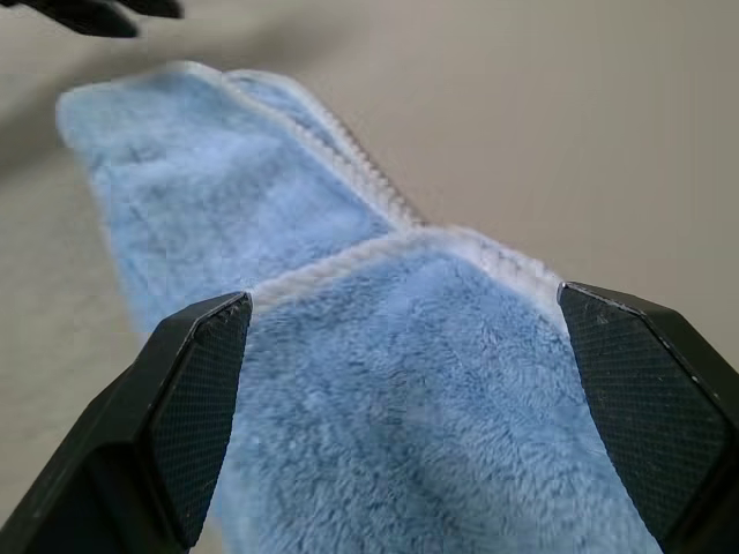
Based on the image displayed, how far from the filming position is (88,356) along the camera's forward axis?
0.17m

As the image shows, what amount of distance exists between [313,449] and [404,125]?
15.9 centimetres

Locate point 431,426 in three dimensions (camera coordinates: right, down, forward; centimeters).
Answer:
(1.8, 3.9, 11.8)

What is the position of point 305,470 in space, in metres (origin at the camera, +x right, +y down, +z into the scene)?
(-0.014, 0.048, 0.111)

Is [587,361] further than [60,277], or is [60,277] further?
[60,277]

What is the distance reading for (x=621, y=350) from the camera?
79 mm

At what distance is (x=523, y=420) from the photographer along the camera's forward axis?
11.4cm

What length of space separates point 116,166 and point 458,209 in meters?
0.15

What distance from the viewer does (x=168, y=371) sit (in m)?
0.07

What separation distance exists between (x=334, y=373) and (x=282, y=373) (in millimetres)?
14

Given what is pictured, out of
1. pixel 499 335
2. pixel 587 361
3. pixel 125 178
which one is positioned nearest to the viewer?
pixel 587 361

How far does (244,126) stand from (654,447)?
19.6 cm

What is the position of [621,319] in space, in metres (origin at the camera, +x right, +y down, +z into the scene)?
(0.045, 0.007, 0.079)

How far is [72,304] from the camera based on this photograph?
191 mm

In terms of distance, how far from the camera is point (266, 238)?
168 mm

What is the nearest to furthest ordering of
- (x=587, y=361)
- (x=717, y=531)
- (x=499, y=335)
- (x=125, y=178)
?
(x=717, y=531) < (x=587, y=361) < (x=499, y=335) < (x=125, y=178)

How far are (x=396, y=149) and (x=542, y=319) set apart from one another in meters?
0.12

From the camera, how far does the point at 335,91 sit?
24.3cm

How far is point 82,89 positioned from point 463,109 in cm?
19.8

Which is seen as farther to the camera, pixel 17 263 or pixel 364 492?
pixel 17 263

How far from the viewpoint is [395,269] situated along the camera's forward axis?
146 mm

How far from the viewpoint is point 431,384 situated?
0.12 meters

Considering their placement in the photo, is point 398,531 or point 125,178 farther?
point 125,178
